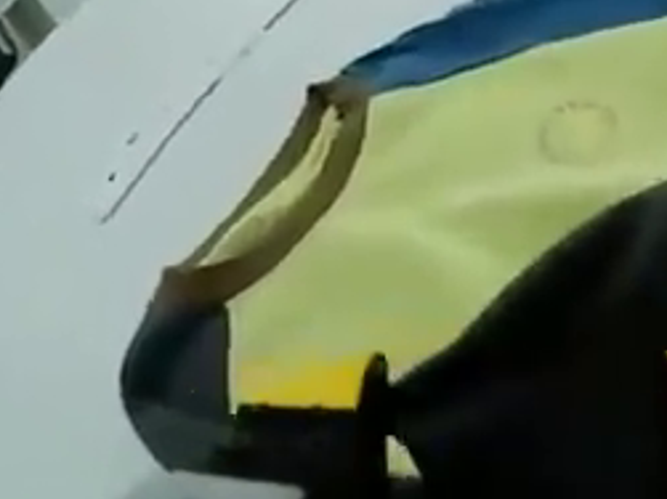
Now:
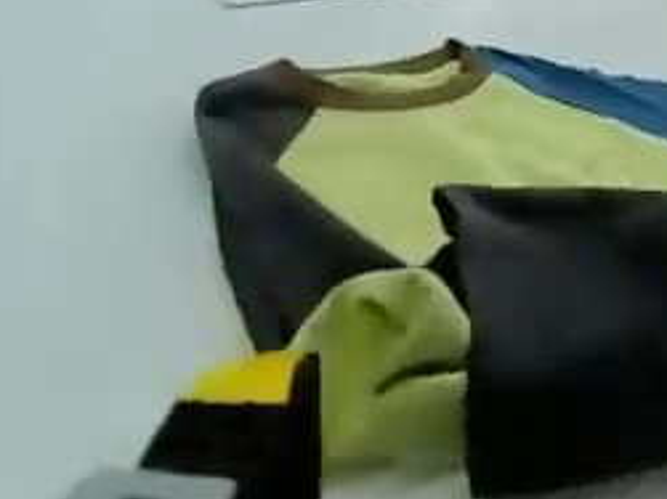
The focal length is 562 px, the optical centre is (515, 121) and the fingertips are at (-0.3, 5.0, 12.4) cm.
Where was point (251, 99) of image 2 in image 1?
[167, 344]
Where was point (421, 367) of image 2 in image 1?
out of view
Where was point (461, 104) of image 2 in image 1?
[359, 175]
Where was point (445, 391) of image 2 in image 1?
out of view
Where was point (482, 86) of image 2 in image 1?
[368, 128]
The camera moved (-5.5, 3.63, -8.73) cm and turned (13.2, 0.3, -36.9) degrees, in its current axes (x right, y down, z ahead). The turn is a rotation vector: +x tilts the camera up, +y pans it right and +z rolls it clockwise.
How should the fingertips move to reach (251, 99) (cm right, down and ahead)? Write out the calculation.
Match in image 1: (167, 344)
Lens distortion: too large to triangulate
Estimated depth ≈ 26.6 cm
Right of the camera ≈ -13.6 cm
Down from the camera ≈ -1.1 cm
From the fingertips = (right, down, depth) - fingertips = (-13.6, -1.1, 26.6) - (-0.3, 5.0, 12.4) = (-13.3, -6.1, 14.2) cm
Would closing now pinch that exact spot? no
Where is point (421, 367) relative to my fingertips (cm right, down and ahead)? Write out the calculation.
Match in image 1: out of view, so can't triangulate
Estimated depth ≈ 14.7 cm
Right of the camera ≈ -2.7 cm
Down from the camera ≈ 7.0 cm
From the fingertips = (right, down, depth) - fingertips = (-2.7, 7.0, 14.7) - (-0.3, 5.0, 12.4) = (-2.4, 2.0, 2.3) cm
Would closing now pinch that exact spot? no
